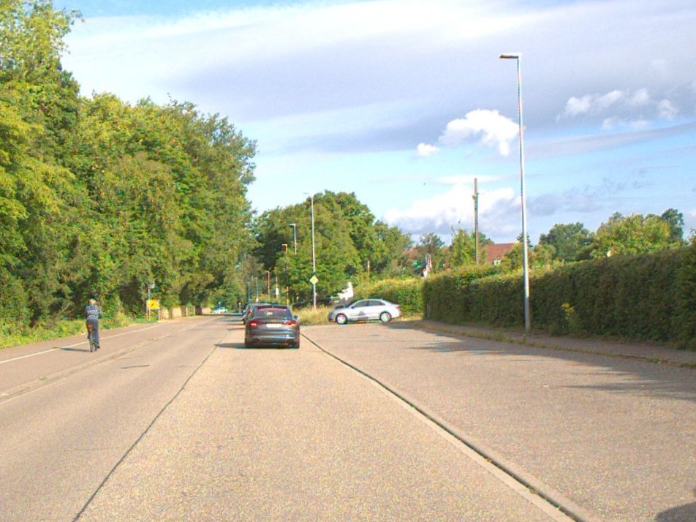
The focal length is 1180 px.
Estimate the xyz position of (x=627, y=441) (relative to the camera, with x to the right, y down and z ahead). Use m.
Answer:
(2.89, 1.78, 12.44)

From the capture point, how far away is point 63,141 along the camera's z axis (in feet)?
204

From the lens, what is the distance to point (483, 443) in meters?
12.9

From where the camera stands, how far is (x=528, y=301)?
4025 centimetres

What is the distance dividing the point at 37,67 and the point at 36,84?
4.63 metres

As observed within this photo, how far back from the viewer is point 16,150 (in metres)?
43.0

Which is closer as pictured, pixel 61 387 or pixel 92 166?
pixel 61 387

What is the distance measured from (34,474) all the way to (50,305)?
45145 mm

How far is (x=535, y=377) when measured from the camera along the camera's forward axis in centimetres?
2112

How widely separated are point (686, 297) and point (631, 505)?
17063mm

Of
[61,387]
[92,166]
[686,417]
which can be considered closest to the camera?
[686,417]

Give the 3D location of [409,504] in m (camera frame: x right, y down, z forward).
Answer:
(0.46, 1.76, 8.97)

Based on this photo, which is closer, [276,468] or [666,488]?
[666,488]

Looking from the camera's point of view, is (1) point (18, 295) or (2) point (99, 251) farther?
(2) point (99, 251)

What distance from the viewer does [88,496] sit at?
903 cm

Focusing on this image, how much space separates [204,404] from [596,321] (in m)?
17.5

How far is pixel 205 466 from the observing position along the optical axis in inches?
421

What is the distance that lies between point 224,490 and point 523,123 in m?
29.0

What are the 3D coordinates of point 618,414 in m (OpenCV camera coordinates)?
(3.34, 1.82, 14.93)

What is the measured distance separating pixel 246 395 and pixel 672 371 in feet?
24.4

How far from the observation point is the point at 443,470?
10.9m

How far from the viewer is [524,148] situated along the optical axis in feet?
121

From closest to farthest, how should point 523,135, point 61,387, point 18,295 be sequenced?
point 61,387
point 523,135
point 18,295
